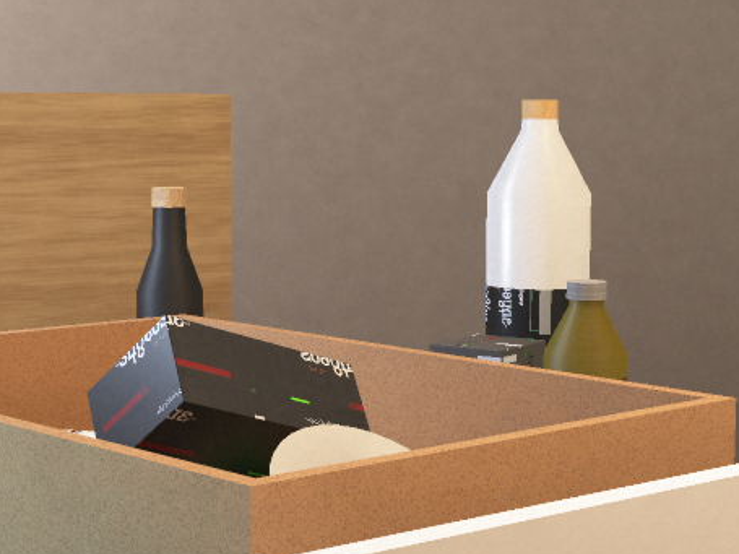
Could you work out the distance between the box seen at column 220, row 397 and the surface at column 442, row 421?
0.25 m
Could you work out the distance between the surface at column 172, row 506 and the surface at column 570, row 171?
0.65 m
Could you work out the distance between the surface at column 470, row 393 and the surface at column 580, row 406?
0.11 m
Could you work out the distance between the surface at column 393, row 445 and the surface at column 294, row 406?
0.08 m
How far does the camera sit from the surface at column 393, row 445?
1.15 m
State how much farther from the camera the surface at column 442, row 421 is than the box seen at column 220, row 397.
0.19 m
Tell me which of the surface at column 570, row 171 and the surface at column 580, row 406 sits nearer to the lens.
The surface at column 580, row 406
Is the surface at column 172, row 506 nearer to the camera than the surface at column 294, row 406, or the other way round?
The surface at column 172, row 506
